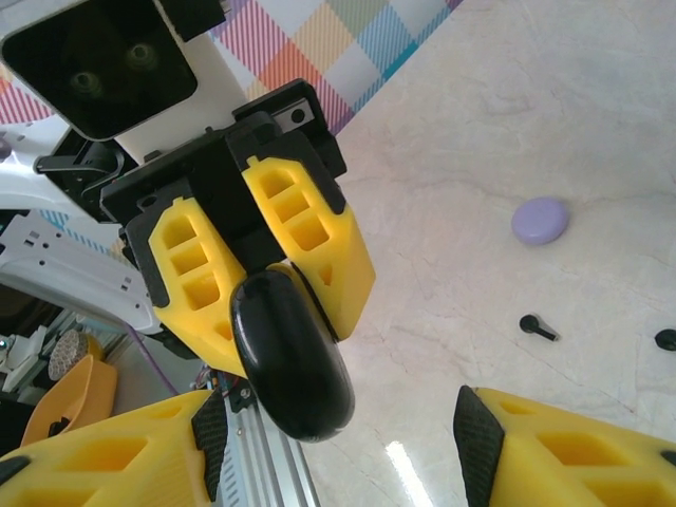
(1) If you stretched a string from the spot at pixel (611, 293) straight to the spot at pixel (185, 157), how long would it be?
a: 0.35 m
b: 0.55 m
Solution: a
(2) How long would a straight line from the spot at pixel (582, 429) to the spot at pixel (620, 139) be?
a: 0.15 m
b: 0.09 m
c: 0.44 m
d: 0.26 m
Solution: c
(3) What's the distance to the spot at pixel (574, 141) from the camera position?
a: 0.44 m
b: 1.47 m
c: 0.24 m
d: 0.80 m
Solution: a
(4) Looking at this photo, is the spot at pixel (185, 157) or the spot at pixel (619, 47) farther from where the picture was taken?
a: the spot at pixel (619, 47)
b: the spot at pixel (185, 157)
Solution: a
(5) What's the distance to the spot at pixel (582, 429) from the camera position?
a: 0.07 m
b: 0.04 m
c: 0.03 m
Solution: a
